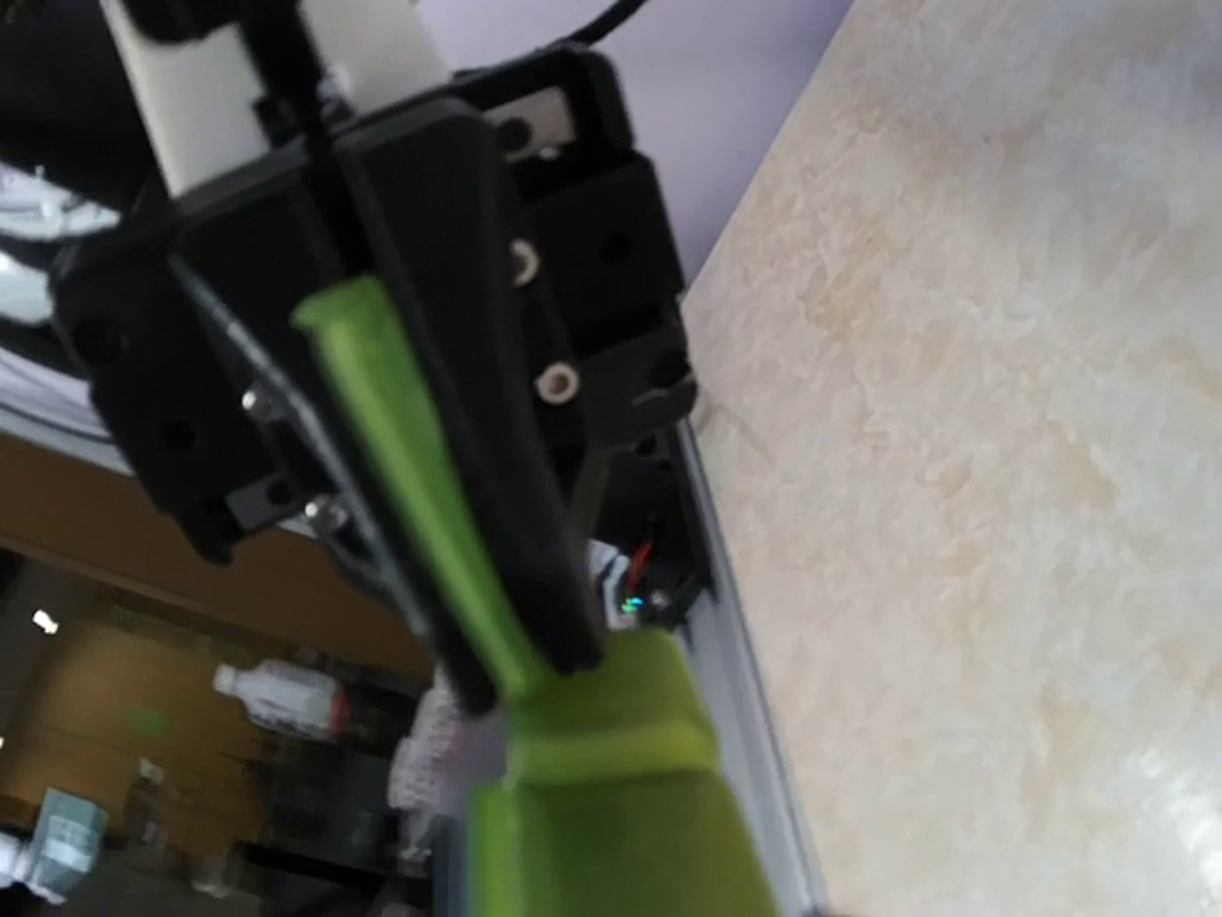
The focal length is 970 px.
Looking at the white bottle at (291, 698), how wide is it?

Side to side, the width of the white bottle at (291, 698) is about 74 millimeters.

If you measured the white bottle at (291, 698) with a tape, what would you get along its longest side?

The longest visible dimension of the white bottle at (291, 698) is 141 millimeters.

